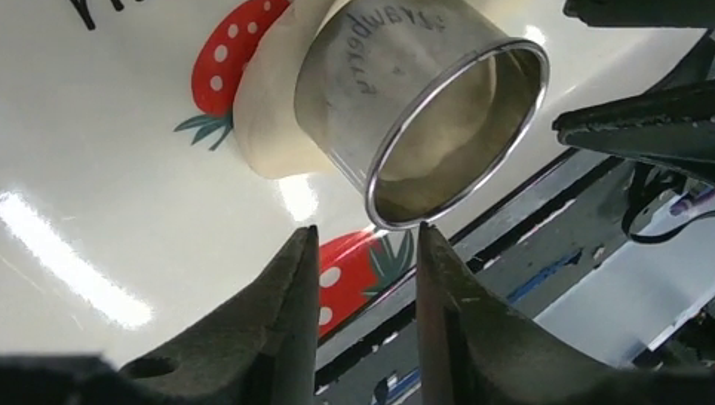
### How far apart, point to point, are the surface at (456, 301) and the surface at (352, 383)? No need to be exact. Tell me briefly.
About 248 mm.

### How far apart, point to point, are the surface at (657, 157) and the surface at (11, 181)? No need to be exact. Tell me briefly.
About 152 mm.

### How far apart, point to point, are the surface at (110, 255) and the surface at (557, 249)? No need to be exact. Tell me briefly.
About 273 mm.

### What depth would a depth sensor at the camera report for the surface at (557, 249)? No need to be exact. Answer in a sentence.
That's 378 mm.

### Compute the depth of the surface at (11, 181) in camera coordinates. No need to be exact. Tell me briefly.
144 mm from the camera.

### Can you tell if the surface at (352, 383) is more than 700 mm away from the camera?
no

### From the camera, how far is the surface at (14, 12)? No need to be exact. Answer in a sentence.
The depth is 120 mm.

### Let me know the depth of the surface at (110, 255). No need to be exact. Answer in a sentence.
The depth is 176 mm.

